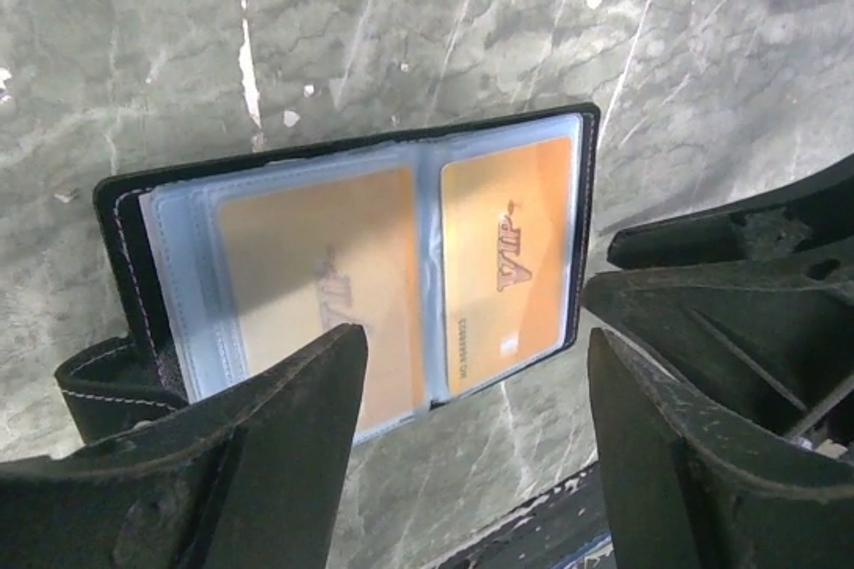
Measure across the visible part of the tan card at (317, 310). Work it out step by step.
True size ≈ 5.3 cm
Endpoints: (241, 325), (418, 292)
Size in the image = √((418 - 241)² + (325 - 292)²) = 180 px
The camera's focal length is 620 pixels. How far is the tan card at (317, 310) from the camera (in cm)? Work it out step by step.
Depth = focal length · true size / size in the image = 620 · 5.3 / 180 = 18.3 cm
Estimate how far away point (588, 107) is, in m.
0.216
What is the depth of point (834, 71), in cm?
32.8
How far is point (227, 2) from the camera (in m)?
0.141
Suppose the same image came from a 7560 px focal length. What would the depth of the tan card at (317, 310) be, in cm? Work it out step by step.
Depth = focal length · true size / size in the image = 7560 · 5.3 / 180 = 222.6 cm
